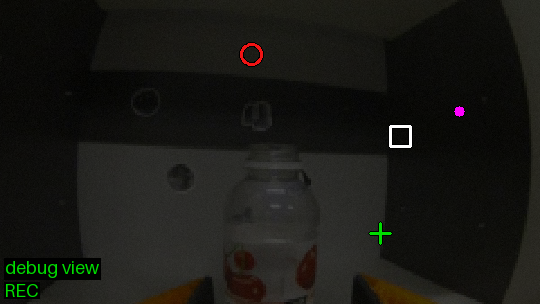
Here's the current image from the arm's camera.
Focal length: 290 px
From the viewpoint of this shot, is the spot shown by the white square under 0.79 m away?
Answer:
yes
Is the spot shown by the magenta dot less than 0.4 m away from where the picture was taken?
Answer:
yes
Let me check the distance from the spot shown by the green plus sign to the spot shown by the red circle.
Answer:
Looks like 0.383 m.
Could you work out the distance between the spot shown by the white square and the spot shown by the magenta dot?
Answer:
Estimated: 0.128 m.
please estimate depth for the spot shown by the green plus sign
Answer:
That's 0.436 m.
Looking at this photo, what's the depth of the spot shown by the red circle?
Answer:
About 0.386 m.
